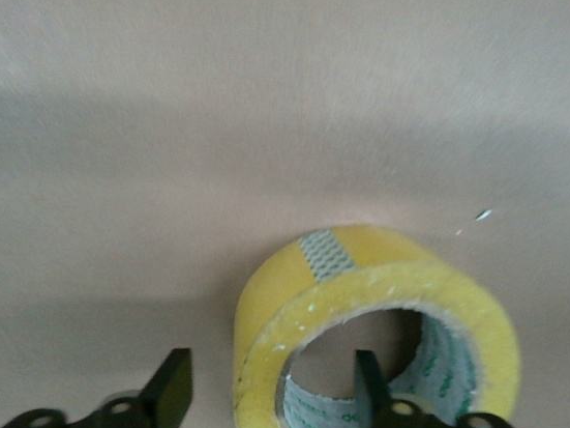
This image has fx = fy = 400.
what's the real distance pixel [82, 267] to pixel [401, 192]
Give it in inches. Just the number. 5.3
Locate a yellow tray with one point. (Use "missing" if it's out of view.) missing
